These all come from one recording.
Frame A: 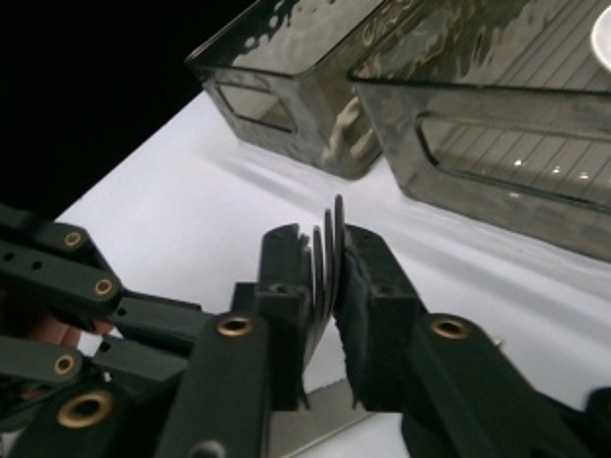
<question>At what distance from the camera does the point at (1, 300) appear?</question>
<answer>14.5 cm</answer>
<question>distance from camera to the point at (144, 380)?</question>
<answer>11.2 cm</answer>
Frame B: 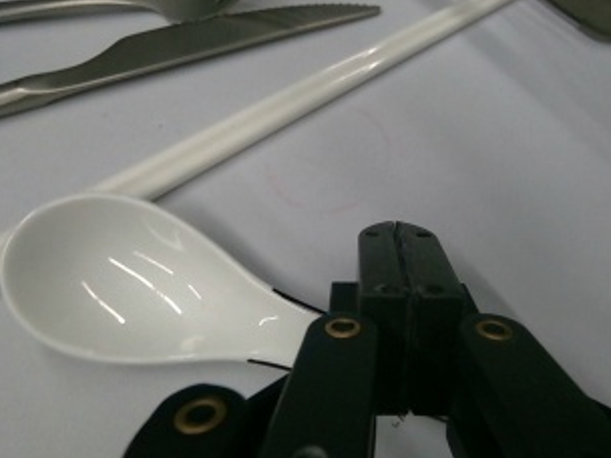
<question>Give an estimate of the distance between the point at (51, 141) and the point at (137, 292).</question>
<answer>8.7 cm</answer>
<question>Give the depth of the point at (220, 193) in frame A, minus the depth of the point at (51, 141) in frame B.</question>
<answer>16.8 cm</answer>
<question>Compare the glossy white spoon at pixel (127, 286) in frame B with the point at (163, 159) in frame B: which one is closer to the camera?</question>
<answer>the glossy white spoon at pixel (127, 286) in frame B</answer>
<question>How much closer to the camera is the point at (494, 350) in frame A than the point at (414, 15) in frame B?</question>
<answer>8.8 cm</answer>
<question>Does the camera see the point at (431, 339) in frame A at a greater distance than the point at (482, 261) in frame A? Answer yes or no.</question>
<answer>no</answer>
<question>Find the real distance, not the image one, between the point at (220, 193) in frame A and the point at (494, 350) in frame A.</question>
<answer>28.2 cm</answer>
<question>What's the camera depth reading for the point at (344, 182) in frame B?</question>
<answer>13.2 cm</answer>
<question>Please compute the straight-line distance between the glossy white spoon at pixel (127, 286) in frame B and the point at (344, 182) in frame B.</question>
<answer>6.6 cm</answer>
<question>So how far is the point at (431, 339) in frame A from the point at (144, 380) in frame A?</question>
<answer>8.1 cm</answer>
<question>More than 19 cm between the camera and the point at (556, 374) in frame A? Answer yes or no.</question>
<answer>no</answer>
